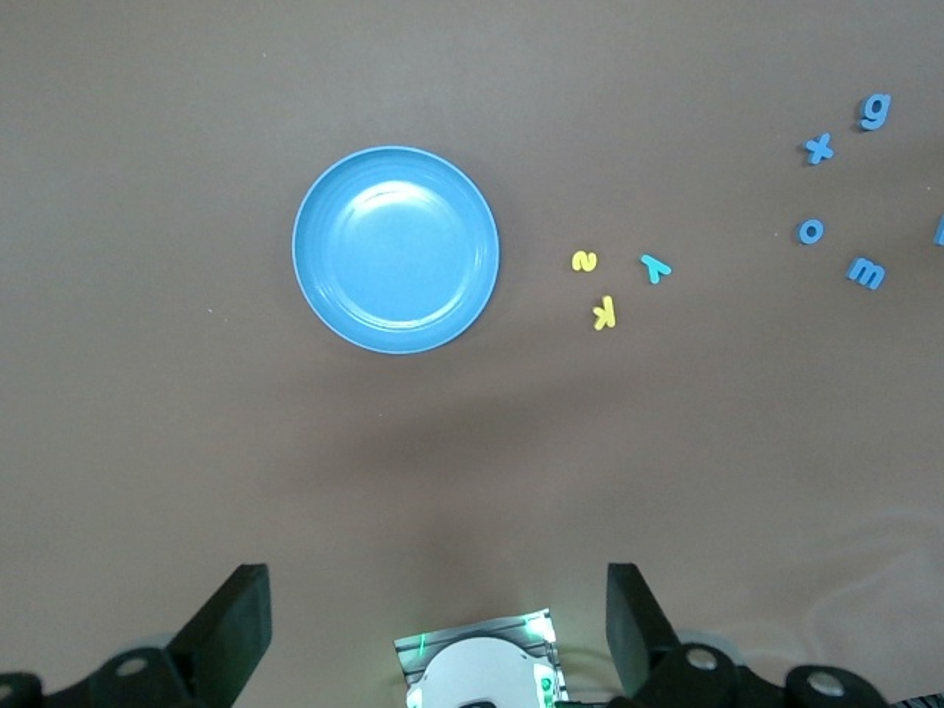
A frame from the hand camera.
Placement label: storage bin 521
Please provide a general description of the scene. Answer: A round blue plate rests on a plain brownish-grey surface, with several small blue, yellow and turquoise letter-shaped pieces scattered to its right. The dark fingers of a gripper enter from the lower corners, and a white, rounded object with a shiny, silvery part lies between them at the bottom edge.
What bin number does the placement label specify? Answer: Bin 521
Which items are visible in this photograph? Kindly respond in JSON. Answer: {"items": ["blue plate", "blue letter-shaped pieces", "yellow letter-shaped pieces", "turquoise letter-shaped piece", "white rounded object with a shiny silvery part", "dark gripper fingers"]}
fingertips—the blue plate seen at <396, 250> distance in cm? A rough figure will do. Digits only. Answer: 44
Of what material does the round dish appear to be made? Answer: It appears to be made of glossy plastic.
